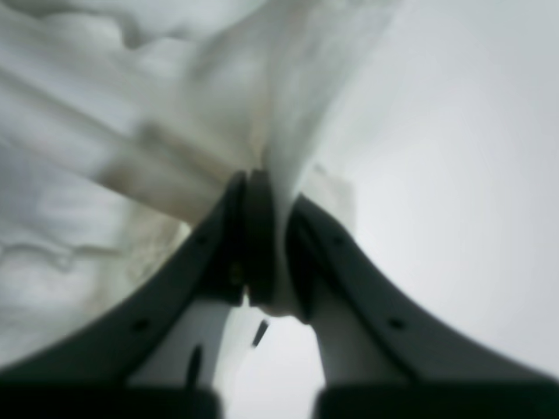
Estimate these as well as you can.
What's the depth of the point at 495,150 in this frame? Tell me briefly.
About 21.8 cm.
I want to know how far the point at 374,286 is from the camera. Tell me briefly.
That's 6.7 cm.
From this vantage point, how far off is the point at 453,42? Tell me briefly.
That's 20.4 cm.
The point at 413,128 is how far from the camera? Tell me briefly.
Somewhere near 20.3 cm.
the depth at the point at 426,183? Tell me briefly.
I'd say 21.1 cm.
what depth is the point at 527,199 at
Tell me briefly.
22.8 cm, roughly.
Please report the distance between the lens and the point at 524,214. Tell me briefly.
Approximately 22.9 cm.
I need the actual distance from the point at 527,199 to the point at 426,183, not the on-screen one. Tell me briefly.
roughly 8.2 cm
